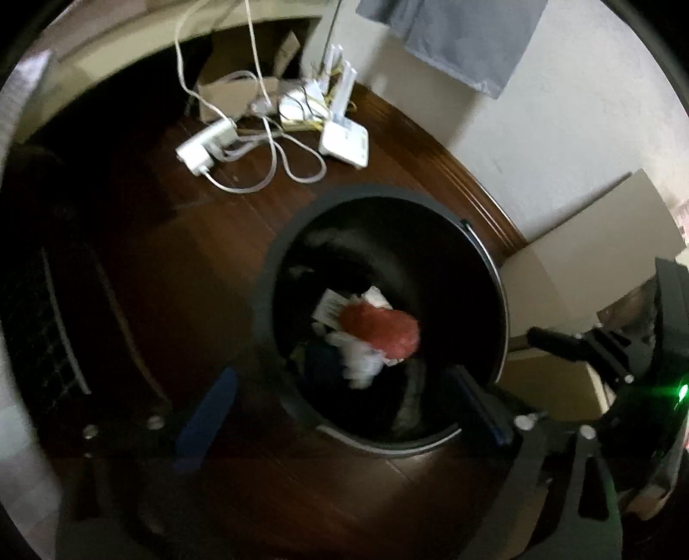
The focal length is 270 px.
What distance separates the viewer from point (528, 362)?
0.914 feet

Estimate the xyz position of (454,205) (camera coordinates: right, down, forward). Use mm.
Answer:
(288, -219, 582)

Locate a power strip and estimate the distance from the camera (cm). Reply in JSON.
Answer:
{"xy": [202, 146], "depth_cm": 42.4}

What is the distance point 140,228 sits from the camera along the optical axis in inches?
15.72

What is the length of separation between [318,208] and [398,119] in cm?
54.9

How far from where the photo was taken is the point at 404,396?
1.036 ft

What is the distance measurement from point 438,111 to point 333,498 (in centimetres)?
83.5

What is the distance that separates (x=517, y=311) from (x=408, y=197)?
0.266 metres

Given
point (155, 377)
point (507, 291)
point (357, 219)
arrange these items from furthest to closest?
point (507, 291) > point (155, 377) > point (357, 219)

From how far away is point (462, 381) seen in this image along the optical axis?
94 millimetres

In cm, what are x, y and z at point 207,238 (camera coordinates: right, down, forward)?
(-23.7, -10.2, 43.2)

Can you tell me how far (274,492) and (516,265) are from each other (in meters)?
0.661

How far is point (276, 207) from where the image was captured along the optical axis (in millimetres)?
479

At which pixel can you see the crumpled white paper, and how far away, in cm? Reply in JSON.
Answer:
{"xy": [361, 366], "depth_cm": 32.9}

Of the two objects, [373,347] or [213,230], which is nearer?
[373,347]

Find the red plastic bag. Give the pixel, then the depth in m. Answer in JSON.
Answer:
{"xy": [381, 329], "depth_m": 0.329}

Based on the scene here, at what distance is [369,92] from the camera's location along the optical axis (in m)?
0.575

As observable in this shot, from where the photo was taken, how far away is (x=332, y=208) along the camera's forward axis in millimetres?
227

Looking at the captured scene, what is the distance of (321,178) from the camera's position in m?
0.521

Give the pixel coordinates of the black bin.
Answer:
(275, 301)

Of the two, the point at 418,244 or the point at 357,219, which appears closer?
the point at 357,219

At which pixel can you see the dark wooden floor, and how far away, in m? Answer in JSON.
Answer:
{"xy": [163, 241], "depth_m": 0.408}
